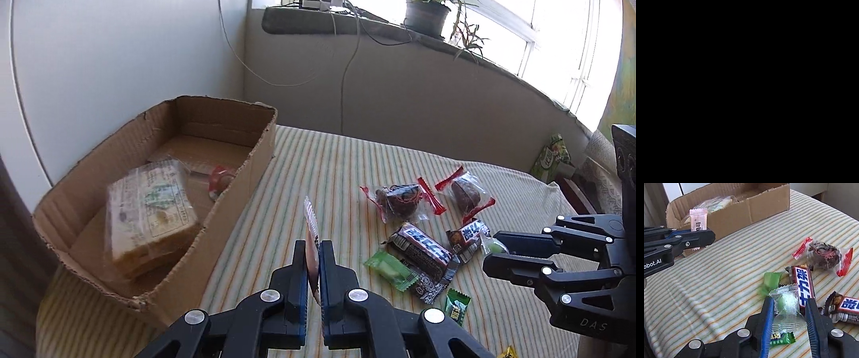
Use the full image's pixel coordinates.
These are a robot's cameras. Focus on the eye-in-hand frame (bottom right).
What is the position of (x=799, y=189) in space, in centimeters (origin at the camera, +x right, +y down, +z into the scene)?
(18.0, -32.6, 56.5)

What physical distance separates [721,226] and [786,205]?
0.148 metres

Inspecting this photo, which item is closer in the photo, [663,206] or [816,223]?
[816,223]

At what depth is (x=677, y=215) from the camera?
1.218 ft

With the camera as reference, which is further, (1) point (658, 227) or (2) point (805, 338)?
(1) point (658, 227)

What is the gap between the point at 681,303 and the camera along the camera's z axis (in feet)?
0.724

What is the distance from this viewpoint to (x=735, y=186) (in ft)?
1.314

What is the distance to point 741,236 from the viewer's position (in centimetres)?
29.6

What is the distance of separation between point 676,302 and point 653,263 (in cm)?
12.9

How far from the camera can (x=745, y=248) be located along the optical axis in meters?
0.272

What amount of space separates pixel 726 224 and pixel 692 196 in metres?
0.172

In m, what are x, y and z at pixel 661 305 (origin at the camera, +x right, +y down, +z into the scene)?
(-0.149, 0.056, 0.226)

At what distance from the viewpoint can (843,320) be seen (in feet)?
0.490

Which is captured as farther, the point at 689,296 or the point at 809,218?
the point at 809,218

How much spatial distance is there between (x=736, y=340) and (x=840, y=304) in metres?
0.135

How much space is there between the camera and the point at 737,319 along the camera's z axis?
0.191 meters

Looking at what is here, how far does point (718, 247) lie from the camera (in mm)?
289
